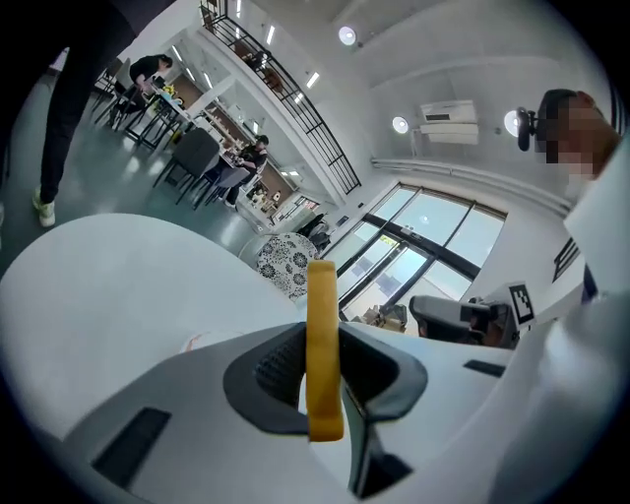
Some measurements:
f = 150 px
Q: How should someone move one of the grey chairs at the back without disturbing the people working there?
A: Lift it gently clear of the floor rather than dragging it, and keep it away from the seated person and the tables.
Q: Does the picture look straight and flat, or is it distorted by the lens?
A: It's strongly curved and tilted like a fisheye view, with dark, rounded corners.
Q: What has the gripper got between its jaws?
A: A flat, yellow-orange strip-like object
Q: I need to know: is the spot seen at (323, 344) nearer the camera than the spot at pixel (337, 218) is? Write 1 for yes and 0 for no.
A: 1
